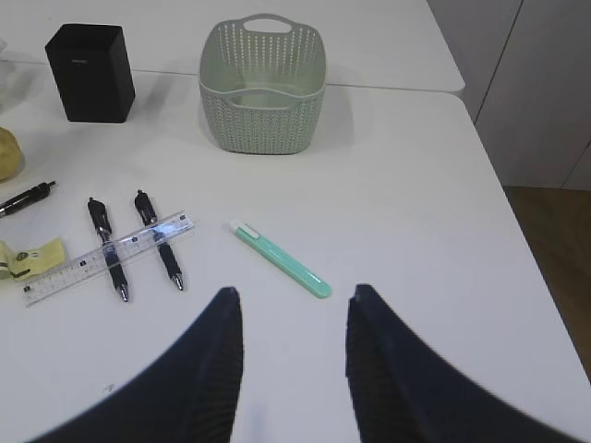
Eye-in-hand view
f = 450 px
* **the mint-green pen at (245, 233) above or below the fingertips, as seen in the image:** above
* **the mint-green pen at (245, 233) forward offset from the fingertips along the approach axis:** 31.2 centimeters
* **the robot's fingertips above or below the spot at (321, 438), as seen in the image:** above
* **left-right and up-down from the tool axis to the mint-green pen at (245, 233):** 4.3 centimeters left, 14.6 centimeters down
